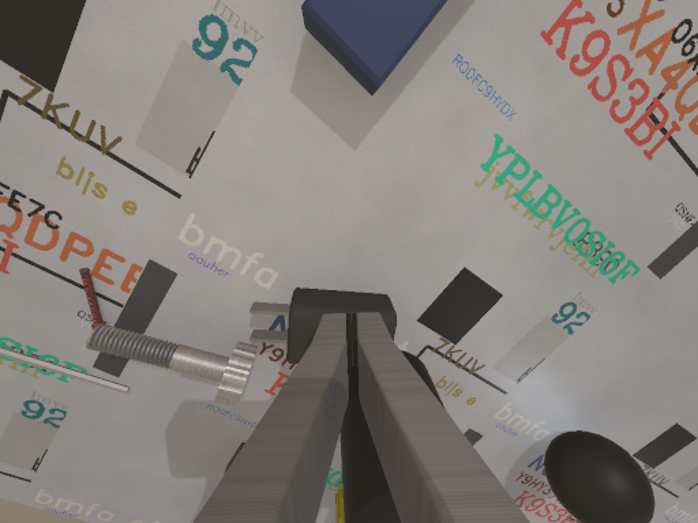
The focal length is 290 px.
| range to the bolt @ x=179, y=358 | 11.2cm |
| sensor-to-ball @ x=597, y=480 distance | 13.4cm |
| lens-to-spot at pixel x=250, y=270 distance | 11.8cm |
| range the ball @ x=597, y=480 to the charger @ x=311, y=313 | 15.5cm |
| range the spot at pixel x=555, y=397 to the bolt @ x=179, y=358 | 18.5cm |
| estimated depth of the charger @ x=311, y=313 | 10.4cm |
| the spot at pixel x=659, y=341 depth (from camera) | 14.7cm |
| camera range to the spot at pixel x=555, y=397 | 15.6cm |
